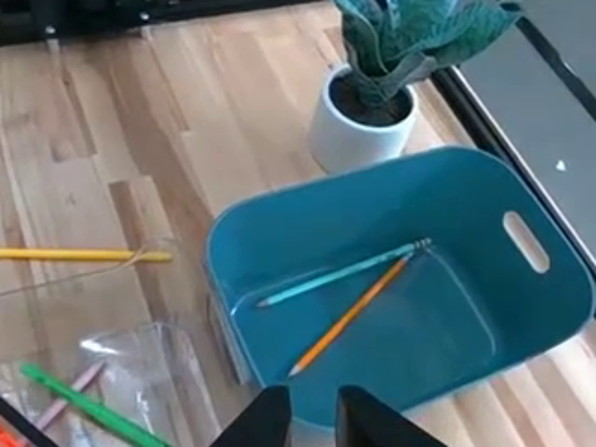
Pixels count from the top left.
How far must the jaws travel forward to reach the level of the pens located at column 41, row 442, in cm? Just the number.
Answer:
29.7
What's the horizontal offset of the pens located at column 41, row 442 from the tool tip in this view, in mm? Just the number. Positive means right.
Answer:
-182
